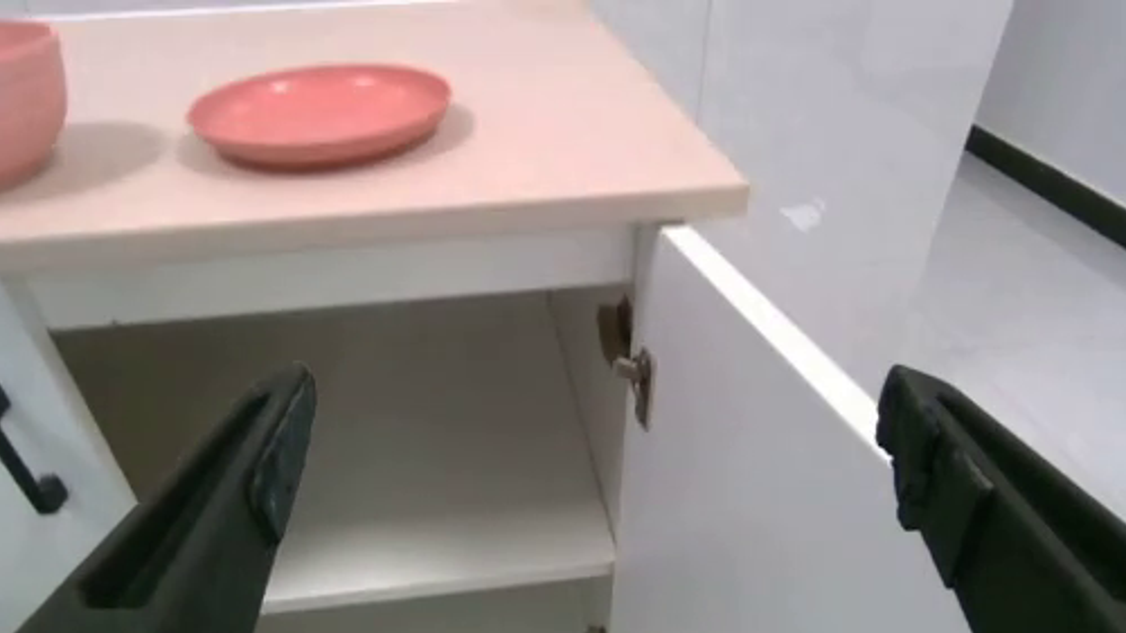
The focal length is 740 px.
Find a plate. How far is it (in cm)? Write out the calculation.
Location: (325, 116)
Edge pixels: (190, 125), (446, 109)
Span in the image = sqrt((446 - 190)**2 + (125 - 109)**2) = 256 px
Physical span ~ 16.1 cm
Depth = focal length * physical span / span in the image = 740 * 16.1 / 256 = 46.5 cm
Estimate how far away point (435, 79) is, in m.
0.488
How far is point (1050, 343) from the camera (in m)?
1.450
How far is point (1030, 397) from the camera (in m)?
1.345
